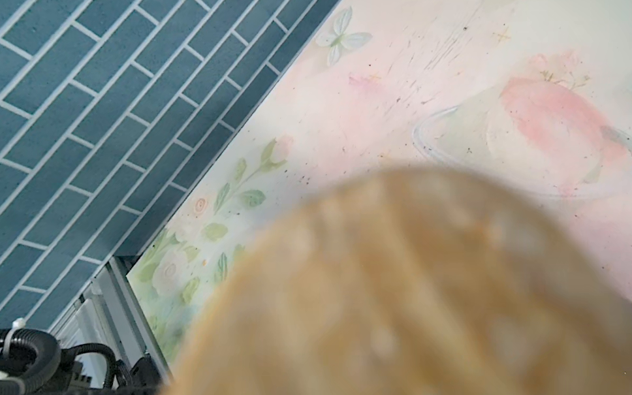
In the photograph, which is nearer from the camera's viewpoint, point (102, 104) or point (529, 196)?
point (529, 196)

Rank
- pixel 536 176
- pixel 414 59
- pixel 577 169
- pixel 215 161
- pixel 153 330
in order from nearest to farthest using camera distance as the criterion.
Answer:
pixel 577 169, pixel 536 176, pixel 414 59, pixel 153 330, pixel 215 161

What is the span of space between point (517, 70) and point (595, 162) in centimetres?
15.2

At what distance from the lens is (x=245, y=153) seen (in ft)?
2.487

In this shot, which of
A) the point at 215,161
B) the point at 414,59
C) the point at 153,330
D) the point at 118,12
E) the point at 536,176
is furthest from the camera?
the point at 215,161

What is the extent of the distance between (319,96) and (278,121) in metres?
0.080

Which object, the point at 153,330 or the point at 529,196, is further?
the point at 153,330

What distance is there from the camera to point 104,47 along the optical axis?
2.277 feet

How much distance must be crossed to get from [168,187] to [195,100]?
151mm

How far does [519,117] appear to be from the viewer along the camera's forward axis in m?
0.479

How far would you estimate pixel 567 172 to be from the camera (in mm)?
425

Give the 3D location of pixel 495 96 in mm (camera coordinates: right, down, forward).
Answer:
(224, -115, 508)

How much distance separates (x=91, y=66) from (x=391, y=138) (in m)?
0.433

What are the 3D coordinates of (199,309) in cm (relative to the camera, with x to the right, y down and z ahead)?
(-14.7, 13.7, 68.7)

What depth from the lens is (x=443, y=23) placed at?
60.2 cm

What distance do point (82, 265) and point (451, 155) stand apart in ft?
2.075

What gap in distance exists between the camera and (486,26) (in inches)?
21.73

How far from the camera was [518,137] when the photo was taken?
0.472 meters

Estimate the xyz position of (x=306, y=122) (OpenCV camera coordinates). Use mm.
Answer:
(-9, -109, 700)

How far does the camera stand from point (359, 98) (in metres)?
0.649

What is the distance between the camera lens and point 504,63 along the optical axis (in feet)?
1.692

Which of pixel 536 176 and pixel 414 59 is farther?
pixel 414 59

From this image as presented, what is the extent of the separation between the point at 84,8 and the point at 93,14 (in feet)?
0.037
